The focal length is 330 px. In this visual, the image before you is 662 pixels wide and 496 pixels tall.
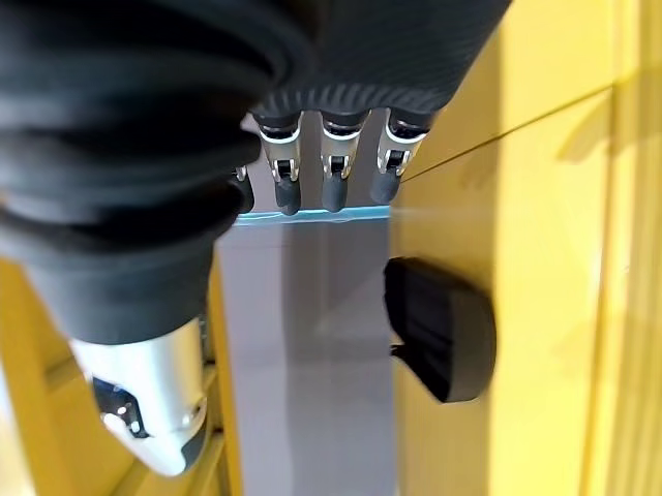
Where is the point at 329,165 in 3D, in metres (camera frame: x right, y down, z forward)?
(0.007, -0.052, 0.172)

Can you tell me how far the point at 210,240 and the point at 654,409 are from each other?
0.709 feet

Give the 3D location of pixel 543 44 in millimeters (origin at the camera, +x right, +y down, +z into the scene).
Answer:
(133, -127, 189)

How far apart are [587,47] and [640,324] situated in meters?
0.140

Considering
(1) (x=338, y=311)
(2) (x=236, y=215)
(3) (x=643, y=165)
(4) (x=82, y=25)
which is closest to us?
(4) (x=82, y=25)

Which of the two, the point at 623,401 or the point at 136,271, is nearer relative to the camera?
the point at 136,271

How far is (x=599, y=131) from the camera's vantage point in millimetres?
163

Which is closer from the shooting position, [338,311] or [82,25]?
[82,25]

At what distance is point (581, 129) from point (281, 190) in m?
0.162

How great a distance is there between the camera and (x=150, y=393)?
2.66 inches

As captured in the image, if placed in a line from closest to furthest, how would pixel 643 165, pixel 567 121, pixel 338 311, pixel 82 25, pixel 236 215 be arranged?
pixel 82 25, pixel 236 215, pixel 643 165, pixel 567 121, pixel 338 311

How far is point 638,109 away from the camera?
0.476ft

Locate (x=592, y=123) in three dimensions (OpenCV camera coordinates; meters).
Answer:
(0.141, -0.071, 0.165)

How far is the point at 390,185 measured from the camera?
6.20 inches

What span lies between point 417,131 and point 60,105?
0.109 meters

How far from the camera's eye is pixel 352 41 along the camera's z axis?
59 millimetres

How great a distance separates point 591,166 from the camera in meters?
0.169

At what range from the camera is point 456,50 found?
0.064m

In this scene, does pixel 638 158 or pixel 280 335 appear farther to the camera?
pixel 280 335

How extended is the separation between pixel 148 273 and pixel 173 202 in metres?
0.012

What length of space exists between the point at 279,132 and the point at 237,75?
83 millimetres

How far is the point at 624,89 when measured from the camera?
148 mm

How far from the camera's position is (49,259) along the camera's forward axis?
4.7 cm
